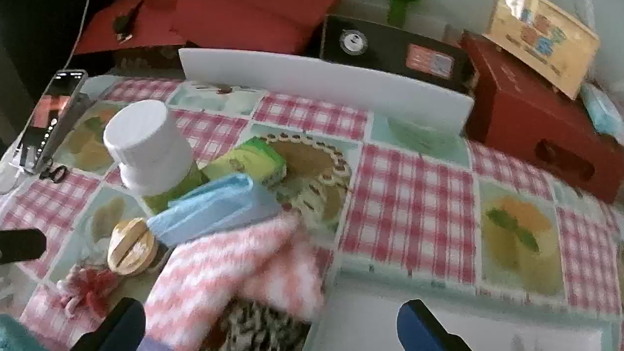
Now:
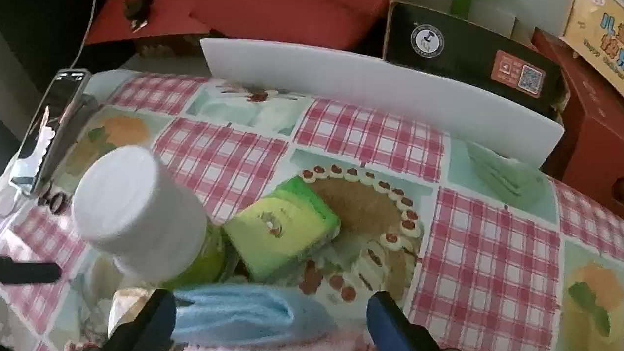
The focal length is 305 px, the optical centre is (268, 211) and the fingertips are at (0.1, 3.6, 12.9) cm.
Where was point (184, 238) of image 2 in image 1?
[177, 162]
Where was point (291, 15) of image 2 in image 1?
[250, 28]
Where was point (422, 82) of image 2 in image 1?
[351, 73]
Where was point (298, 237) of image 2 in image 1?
[256, 172]
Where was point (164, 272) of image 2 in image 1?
[161, 186]
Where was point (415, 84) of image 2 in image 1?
[345, 75]
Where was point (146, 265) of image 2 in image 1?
[151, 177]
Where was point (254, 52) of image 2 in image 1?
[221, 58]
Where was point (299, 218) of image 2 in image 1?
[257, 160]
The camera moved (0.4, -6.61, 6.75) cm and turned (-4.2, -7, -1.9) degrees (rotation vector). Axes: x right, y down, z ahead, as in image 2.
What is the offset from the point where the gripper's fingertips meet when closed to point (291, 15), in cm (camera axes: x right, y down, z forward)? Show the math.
Same point in image 1: (250, 28)
Lens distortion: too large to triangulate
Depth ≈ 24.6 cm
Right of the camera ≈ 2.1 cm
Down from the camera ≈ -18.8 cm
From the fingertips = (right, down, depth) - fingertips = (2.1, -18.8, 24.6) - (0.1, 3.6, 12.9) = (2.0, -22.4, 11.7) cm
If I closed now, would that point be between the fingertips? no
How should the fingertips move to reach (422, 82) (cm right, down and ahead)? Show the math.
Same point in image 1: (351, 73)
Lens distortion: large, but it has little effect on this depth
Without the rotation = (351, 73) rotated by (4.2, 7, 1.9) degrees = (402, 42)
Parallax in y = 42 - 82 = -40 px
Pixels from centre = 42 - 211 = -169 px
Depth = (focal length * move down - pixels from centre * move ahead) / parallax = (305 * (-6.61) - (-169) * 6.75) / (-40) = (-2016.05 - (-1140.75)) / (-40) = -875.3 / (-40) = 21.9 cm
Right of the camera ≈ 13.1 cm
Down from the camera ≈ -11.0 cm
From the fingertips = (right, down, depth) - fingertips = (13.1, -11.0, 21.9) - (0.1, 3.6, 12.9) = (13.0, -14.6, 9.0) cm
If I closed now, would that point be between the fingertips? no
